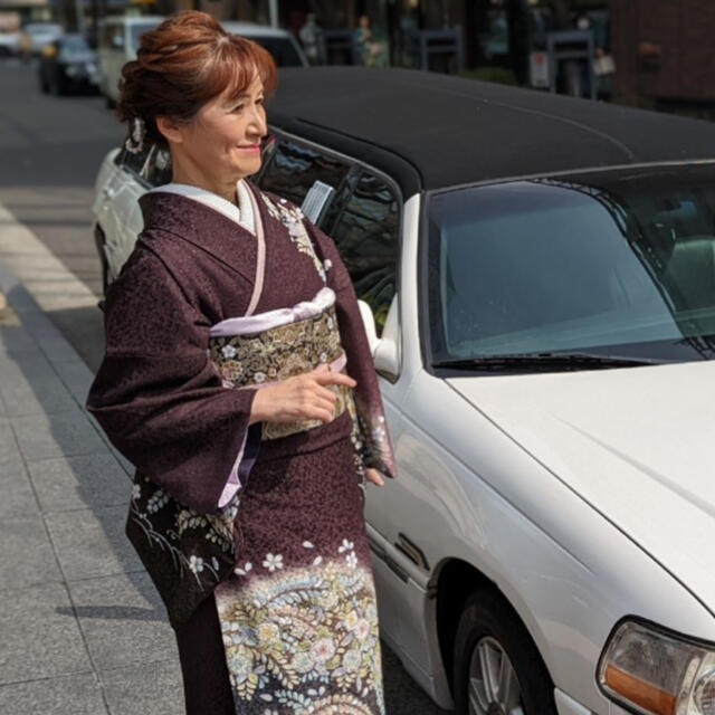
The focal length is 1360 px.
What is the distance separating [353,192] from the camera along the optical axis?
4.11 metres

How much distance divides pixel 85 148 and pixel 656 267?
1682cm

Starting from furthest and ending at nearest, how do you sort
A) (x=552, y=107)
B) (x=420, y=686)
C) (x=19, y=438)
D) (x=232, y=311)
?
(x=19, y=438)
(x=552, y=107)
(x=420, y=686)
(x=232, y=311)

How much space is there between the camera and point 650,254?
367 centimetres

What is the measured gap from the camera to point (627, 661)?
2.43 metres

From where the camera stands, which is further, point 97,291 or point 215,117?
point 97,291

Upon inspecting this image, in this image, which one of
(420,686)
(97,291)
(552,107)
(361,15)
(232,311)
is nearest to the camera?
(232,311)

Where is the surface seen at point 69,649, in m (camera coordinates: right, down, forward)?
(-0.83, 0.84, 3.91)

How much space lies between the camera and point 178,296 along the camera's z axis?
7.27ft

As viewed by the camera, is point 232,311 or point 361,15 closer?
point 232,311

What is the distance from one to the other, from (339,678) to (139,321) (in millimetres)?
744

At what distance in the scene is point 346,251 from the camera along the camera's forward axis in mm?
4047

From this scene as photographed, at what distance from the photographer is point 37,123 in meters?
24.3

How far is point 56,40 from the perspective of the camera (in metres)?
32.8

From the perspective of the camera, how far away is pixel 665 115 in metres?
4.54

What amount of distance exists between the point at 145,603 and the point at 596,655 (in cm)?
205

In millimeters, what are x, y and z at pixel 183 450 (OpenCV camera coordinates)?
(-288, 155, 2252)

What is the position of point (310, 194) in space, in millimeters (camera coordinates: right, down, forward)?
(-154, -528, 4414)

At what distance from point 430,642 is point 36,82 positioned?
130 feet

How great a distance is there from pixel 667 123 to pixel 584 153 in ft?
1.77

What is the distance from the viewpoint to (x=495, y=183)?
3781mm

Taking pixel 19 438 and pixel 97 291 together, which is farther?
pixel 97 291

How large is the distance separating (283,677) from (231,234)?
78 centimetres
